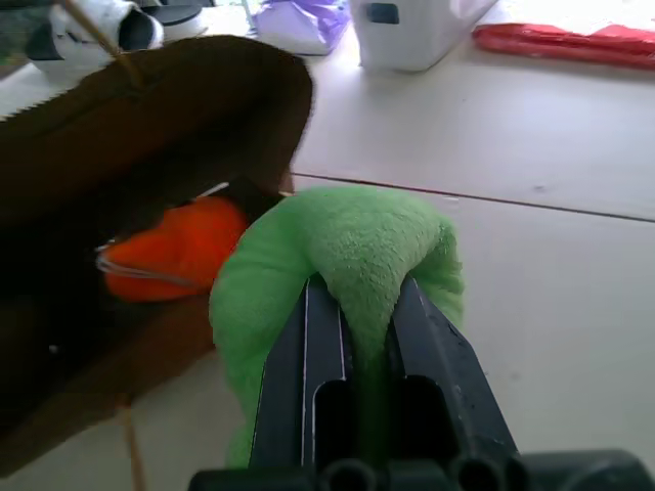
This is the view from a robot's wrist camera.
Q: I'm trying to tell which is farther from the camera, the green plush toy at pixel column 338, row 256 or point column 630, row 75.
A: point column 630, row 75
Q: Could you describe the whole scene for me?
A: A black gripper pinches a fuzzy green item in the foreground, beside an open brown bag with something bright orange inside. The pale tiled surface around them stretches to the back, where there are shoes, a purple package, a white container and a red and white package.
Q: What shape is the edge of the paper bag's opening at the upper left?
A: It has a jagged, zigzag edge.
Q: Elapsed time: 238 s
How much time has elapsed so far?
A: 238 s
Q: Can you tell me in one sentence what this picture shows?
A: A dark gripper is holding a soft green plush item next to an open brown paper bag on a pale tiled surface.
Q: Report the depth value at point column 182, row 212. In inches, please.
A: 8.1 in
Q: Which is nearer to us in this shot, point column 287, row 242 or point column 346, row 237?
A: point column 346, row 237
